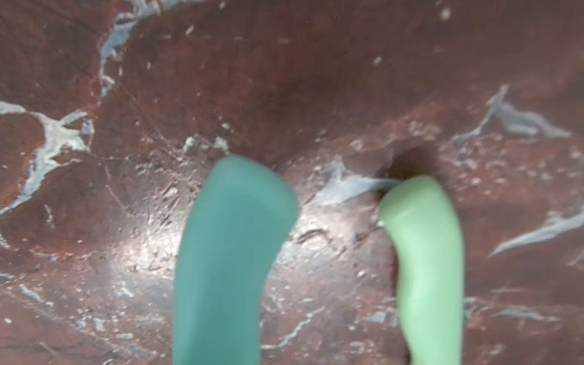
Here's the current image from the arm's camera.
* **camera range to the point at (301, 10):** 10.0 centimeters
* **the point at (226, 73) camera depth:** 10.4 centimeters
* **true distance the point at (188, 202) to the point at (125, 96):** 3.7 centimeters
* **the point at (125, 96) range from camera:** 10.4 centimeters
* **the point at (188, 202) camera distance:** 11.9 centimeters
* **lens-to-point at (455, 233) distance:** 11.7 centimeters
